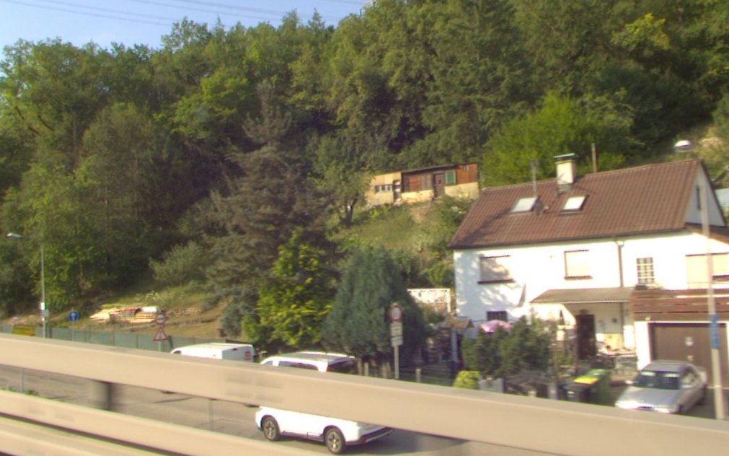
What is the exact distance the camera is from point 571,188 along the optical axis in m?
33.6

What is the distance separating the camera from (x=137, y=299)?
54.7 m

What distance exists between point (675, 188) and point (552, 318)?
814 cm

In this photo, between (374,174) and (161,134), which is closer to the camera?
(374,174)

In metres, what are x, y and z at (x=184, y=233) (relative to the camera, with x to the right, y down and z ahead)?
(-16.85, 0.49, 66.01)

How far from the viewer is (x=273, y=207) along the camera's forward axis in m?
32.6

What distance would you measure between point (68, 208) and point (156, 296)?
9.82 m

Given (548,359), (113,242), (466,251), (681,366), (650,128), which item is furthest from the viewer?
(113,242)

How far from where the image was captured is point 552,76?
2285 inches

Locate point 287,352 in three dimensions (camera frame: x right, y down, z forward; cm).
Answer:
(-333, 513, 3032)

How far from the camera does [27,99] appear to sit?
223ft

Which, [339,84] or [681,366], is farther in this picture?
[339,84]

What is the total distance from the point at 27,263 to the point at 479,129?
38.1m

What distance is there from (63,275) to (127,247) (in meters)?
5.65

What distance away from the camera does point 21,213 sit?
58.9 m

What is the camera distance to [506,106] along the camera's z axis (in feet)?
172

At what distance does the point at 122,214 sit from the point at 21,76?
22759 mm

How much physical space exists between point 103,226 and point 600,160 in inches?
1596

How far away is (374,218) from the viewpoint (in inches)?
2276

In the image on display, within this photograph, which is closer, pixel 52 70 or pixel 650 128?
pixel 650 128

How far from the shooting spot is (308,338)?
2818 centimetres

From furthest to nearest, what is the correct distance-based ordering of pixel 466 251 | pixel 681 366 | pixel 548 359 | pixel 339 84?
pixel 339 84 > pixel 466 251 > pixel 548 359 > pixel 681 366

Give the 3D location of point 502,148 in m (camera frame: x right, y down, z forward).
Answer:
(8.58, -4.71, 44.05)
